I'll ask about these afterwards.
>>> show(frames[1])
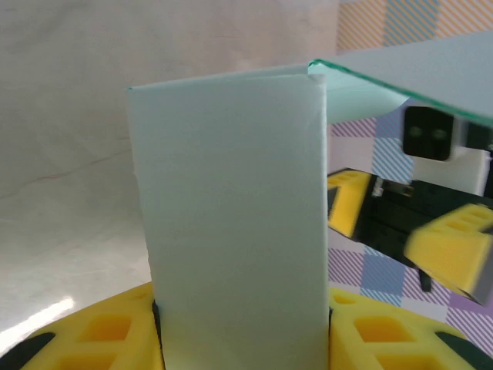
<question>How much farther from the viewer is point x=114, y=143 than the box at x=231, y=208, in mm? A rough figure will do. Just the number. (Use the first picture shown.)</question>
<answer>74</answer>
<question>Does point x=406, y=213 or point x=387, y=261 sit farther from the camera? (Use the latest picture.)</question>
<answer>point x=387, y=261</answer>
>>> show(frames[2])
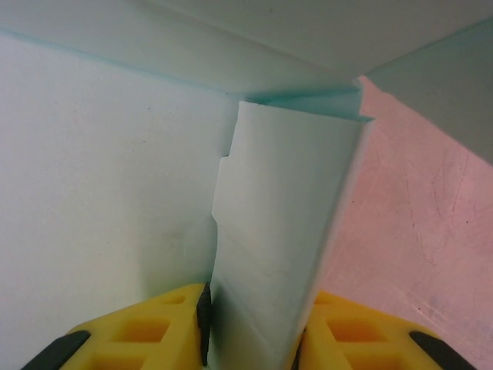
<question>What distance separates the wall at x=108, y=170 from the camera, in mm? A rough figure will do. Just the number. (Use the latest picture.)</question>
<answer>81</answer>
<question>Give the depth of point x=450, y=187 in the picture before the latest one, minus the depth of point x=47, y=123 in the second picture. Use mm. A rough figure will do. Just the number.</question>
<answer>164</answer>
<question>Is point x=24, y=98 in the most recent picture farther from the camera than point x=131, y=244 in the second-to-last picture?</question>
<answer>no</answer>
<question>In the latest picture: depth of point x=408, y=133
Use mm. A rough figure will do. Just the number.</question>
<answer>113</answer>
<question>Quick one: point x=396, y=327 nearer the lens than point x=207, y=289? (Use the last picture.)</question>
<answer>yes</answer>
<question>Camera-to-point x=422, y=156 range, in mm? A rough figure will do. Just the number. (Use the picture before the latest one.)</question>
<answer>237</answer>
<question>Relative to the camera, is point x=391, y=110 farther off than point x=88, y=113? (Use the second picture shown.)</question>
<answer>yes</answer>
